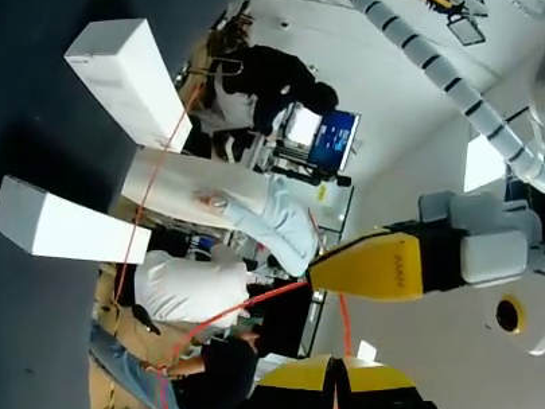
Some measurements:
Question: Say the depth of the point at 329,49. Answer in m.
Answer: Measured from the camera, the point at 329,49 is 2.666 m away.

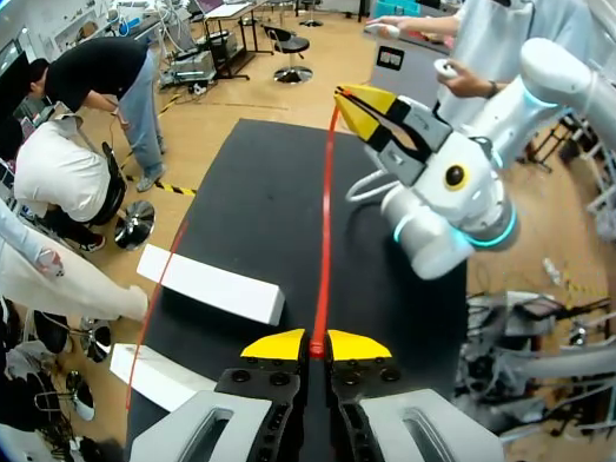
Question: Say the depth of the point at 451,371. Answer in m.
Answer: Measured from the camera, the point at 451,371 is 0.403 m away.

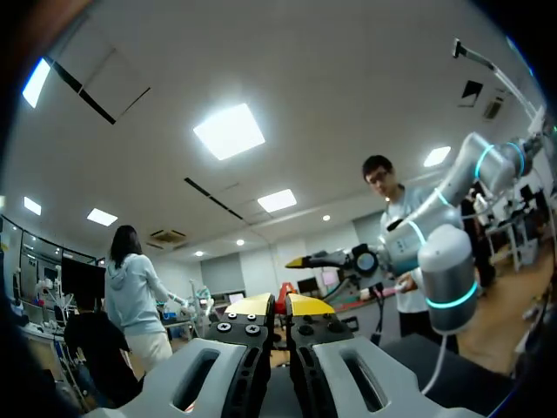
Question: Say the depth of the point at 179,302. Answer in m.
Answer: Measured from the camera, the point at 179,302 is 2.183 m away.

